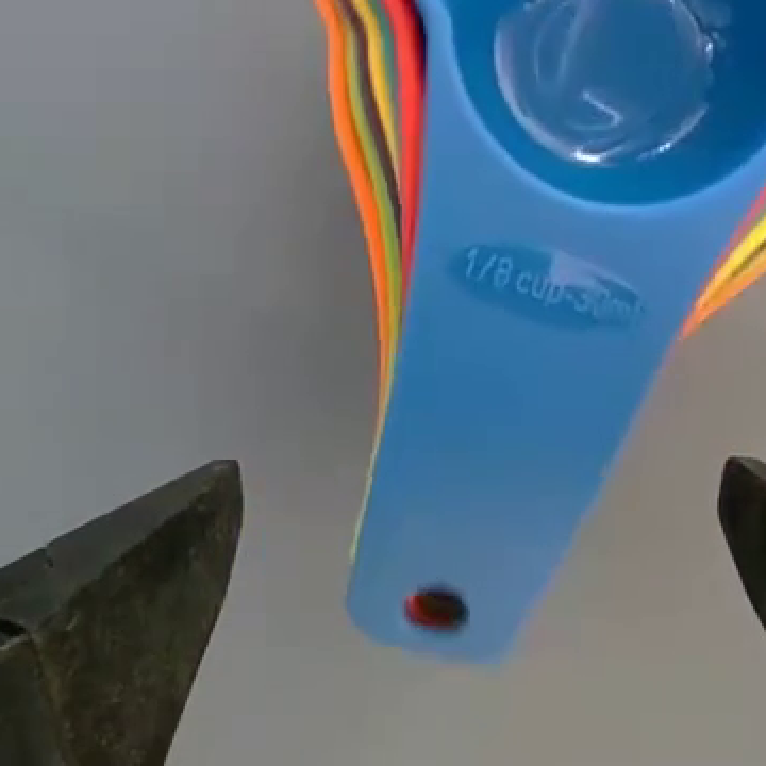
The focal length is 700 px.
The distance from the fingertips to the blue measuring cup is six centimetres.
